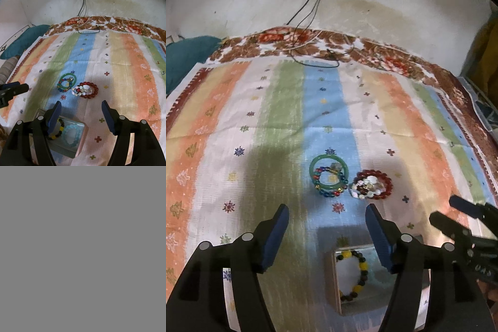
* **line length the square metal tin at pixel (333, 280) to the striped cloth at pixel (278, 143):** 26.6 cm
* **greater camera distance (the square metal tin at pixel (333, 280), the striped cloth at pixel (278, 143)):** The striped cloth
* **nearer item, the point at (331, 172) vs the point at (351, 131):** The point at (331, 172)
